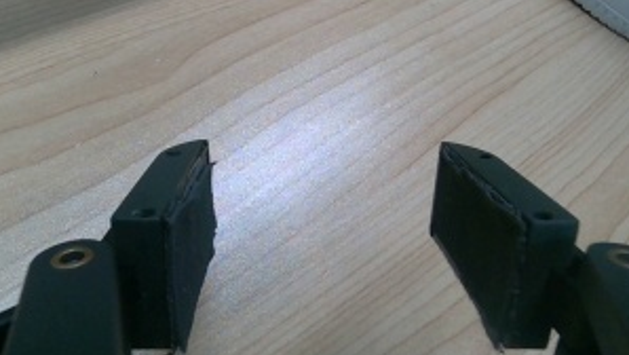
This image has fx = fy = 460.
As for the spot at pixel (x=161, y=32) and the spot at pixel (x=488, y=184), the farther away is the spot at pixel (x=161, y=32).
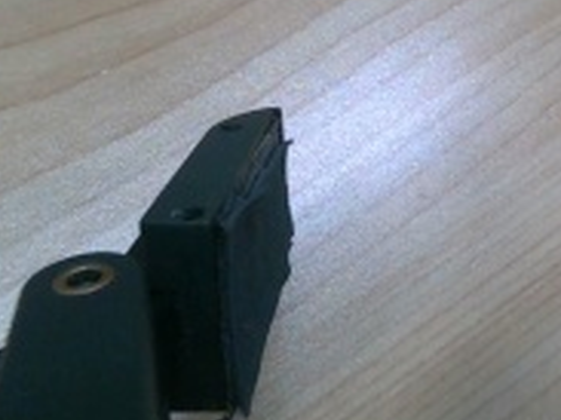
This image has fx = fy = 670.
As for the spot at pixel (x=510, y=111) and the spot at pixel (x=372, y=372), the farther away is the spot at pixel (x=510, y=111).
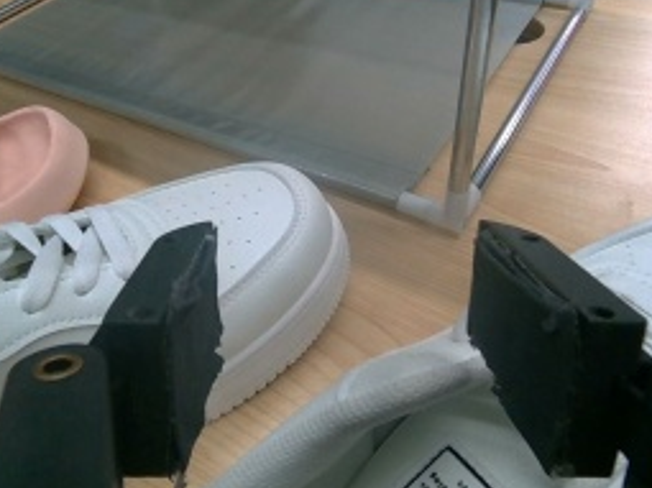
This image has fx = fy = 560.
As for the spot at pixel (x=44, y=376) and the spot at pixel (x=205, y=60), the farther away is the spot at pixel (x=205, y=60).
